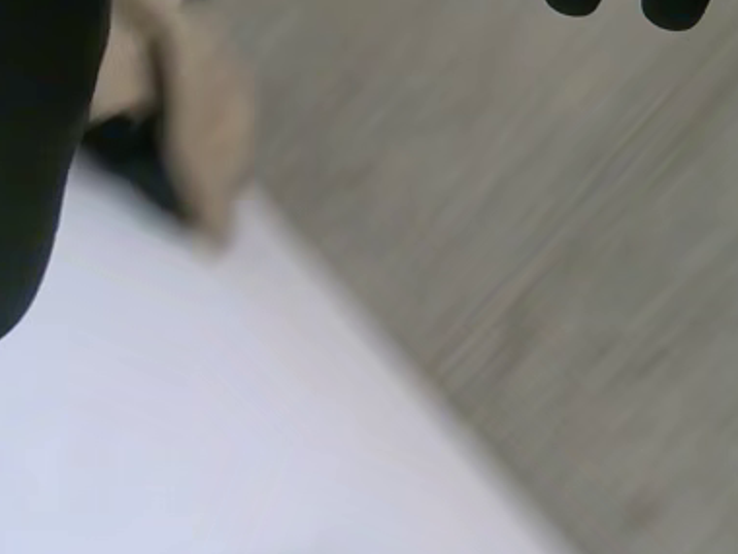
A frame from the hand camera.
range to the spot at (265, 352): 55.8 centimetres
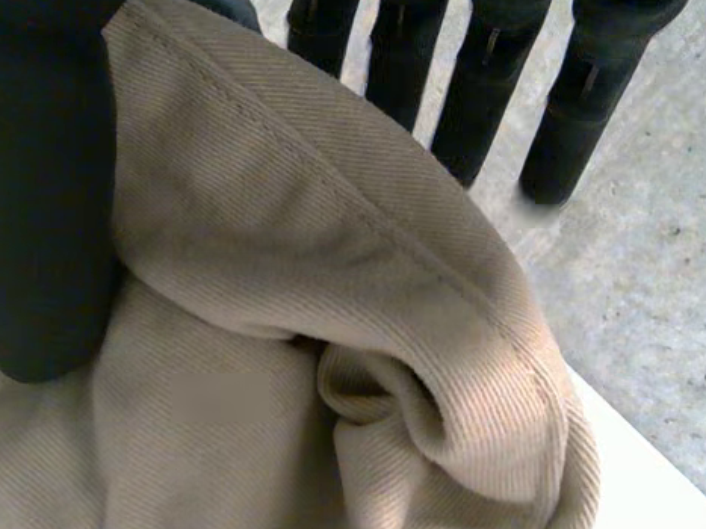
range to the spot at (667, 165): 55.6 centimetres
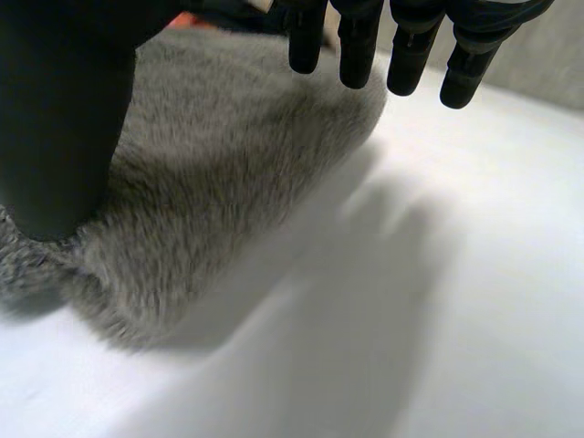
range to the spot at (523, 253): 18.8 centimetres
